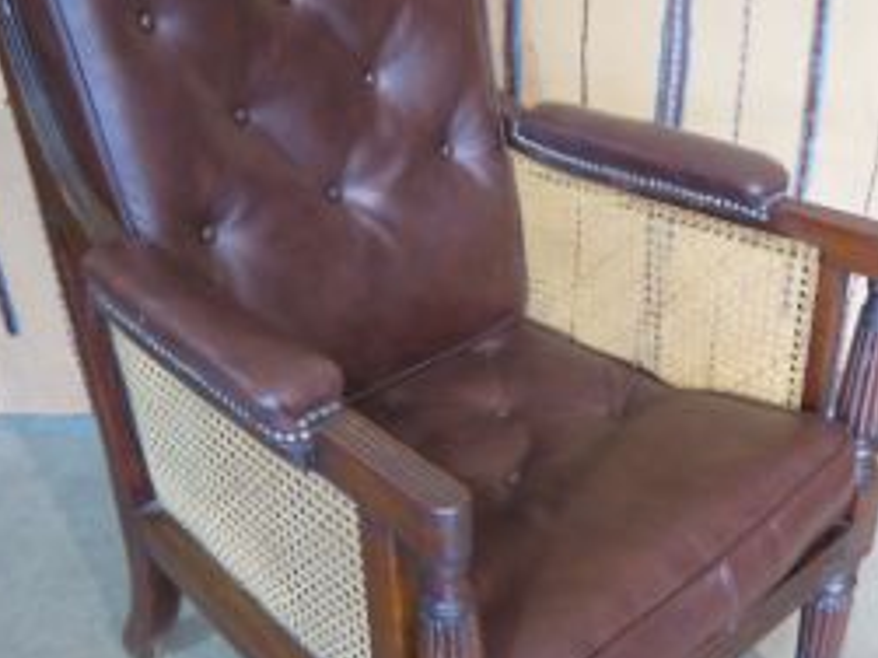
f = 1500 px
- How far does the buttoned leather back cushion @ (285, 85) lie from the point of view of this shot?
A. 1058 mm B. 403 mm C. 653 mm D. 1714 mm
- D. 1714 mm
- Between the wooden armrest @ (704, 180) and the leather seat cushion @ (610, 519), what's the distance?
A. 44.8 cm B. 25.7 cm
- A. 44.8 cm
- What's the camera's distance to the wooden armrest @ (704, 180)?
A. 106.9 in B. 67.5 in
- B. 67.5 in
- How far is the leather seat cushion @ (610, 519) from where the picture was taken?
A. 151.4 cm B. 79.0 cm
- A. 151.4 cm
